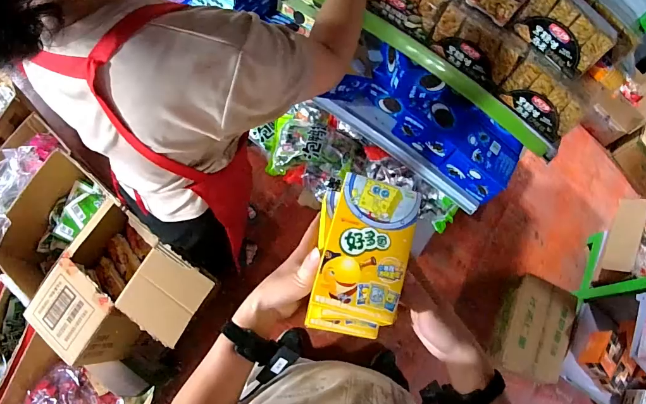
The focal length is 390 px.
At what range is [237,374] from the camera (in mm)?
451

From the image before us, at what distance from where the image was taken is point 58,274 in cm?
74.5

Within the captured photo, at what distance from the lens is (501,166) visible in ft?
3.485

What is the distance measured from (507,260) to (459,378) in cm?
144.2

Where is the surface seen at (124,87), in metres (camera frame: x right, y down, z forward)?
(-0.206, -0.123, 0.356)

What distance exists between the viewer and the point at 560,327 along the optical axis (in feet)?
4.875

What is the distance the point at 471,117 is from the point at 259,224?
1004 mm

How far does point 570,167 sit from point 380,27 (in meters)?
1.789

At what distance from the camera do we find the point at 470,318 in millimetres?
1480

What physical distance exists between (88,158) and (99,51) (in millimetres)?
995

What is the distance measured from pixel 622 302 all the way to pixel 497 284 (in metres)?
0.716

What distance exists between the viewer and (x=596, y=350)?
139.5cm

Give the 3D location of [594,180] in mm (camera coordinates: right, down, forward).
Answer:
(1707, -168, 2014)

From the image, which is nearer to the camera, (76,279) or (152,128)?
(152,128)

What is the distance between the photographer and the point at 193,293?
31.86 inches

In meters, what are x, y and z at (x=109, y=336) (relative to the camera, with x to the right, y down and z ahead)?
(-0.531, 0.323, 0.813)

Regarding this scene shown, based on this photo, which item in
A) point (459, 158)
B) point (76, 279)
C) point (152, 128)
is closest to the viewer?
point (152, 128)

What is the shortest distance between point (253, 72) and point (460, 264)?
4.811 ft

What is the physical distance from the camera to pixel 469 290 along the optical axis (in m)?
1.569

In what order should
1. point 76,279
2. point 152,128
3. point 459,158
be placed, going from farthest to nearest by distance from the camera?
point 459,158, point 76,279, point 152,128

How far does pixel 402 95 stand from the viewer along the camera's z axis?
1059 mm

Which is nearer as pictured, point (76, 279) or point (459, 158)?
point (76, 279)
